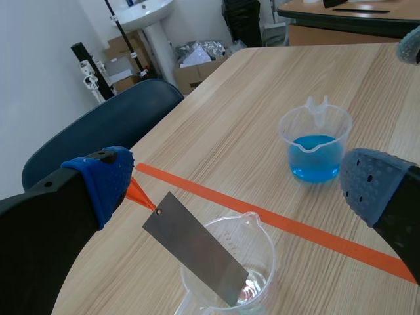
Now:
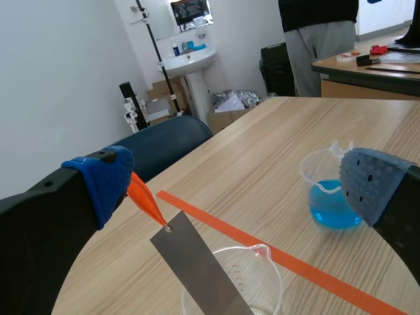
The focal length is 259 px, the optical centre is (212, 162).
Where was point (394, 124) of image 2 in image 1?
[363, 70]
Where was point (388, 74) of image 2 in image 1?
[355, 15]
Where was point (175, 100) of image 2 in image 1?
[136, 58]
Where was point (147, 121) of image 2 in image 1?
[109, 85]
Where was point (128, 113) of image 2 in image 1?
[87, 78]
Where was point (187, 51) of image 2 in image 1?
[141, 0]
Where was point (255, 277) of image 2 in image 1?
[247, 241]
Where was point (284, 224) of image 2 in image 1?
[266, 183]
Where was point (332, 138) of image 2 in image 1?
[305, 90]
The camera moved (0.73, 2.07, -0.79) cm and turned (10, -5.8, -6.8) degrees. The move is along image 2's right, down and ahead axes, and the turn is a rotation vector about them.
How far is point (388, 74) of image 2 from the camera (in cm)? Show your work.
Same point in image 1: (355, 15)
Lens distortion: small
With the camera's turn undone = (355, 15) rotated by (-10, 5.8, 6.8) degrees = (393, 81)
Parallax in y = 81 - 74 = 7 px, too small to triangulate
Depth ≈ 75.6 cm
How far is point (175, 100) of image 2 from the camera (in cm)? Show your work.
Same point in image 1: (136, 58)
Lens distortion: small
With the camera's turn undone = (136, 58) rotated by (-10, 5.8, 6.8) degrees = (176, 103)
Parallax in y = 103 - 100 = 3 px, too small to triangulate
Depth ≈ 205.4 cm
